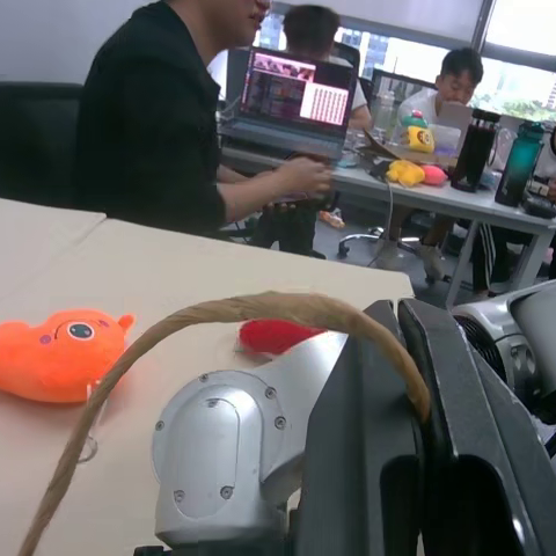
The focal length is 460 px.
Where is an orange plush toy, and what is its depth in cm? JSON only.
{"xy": [53, 361], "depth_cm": 35.2}
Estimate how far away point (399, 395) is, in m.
0.065
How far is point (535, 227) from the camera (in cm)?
123.1
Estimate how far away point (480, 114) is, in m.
1.297
